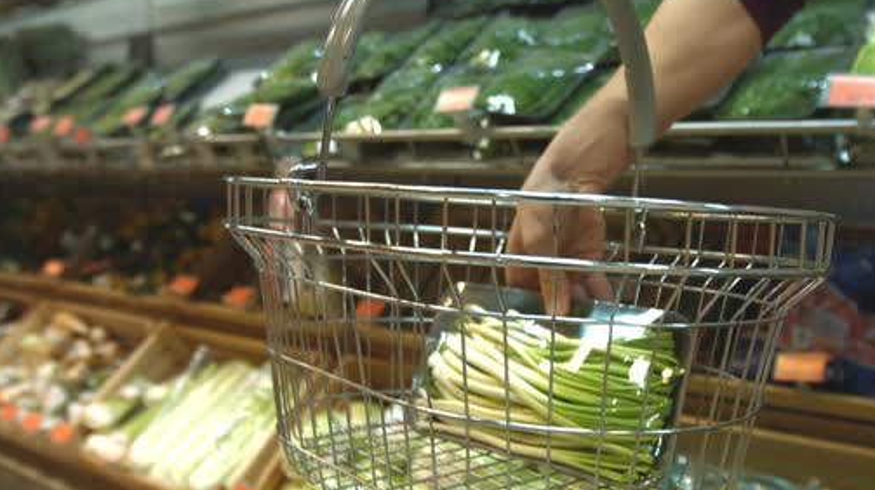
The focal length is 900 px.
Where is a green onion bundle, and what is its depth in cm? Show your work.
Pixel: (555, 395)
Opposite edges: (430, 370), (670, 412)
Span in the image = √((670 − 430)² + (412 − 370)²) = 244 px
True span ≈ 22.5 cm
Depth = focal length × true span ÷ span in the image = 900 × 22.5 ÷ 244 = 83.0 cm
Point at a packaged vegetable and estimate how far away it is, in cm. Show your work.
Pixel: (781, 86)
Opposite edges: (715, 115), (848, 56)
Span in the image = √((848 − 715)² + (115 − 56)²) = 145 px
True span ≈ 19.8 cm
Depth = focal length × true span ÷ span in the image = 900 × 19.8 ÷ 145 = 122.9 cm
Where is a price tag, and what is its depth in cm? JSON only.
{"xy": [858, 91], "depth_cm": 105.9}
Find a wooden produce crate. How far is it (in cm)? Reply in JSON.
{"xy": [167, 367], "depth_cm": 205.7}
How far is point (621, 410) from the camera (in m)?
0.815
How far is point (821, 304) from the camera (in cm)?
132.7
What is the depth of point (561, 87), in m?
1.373
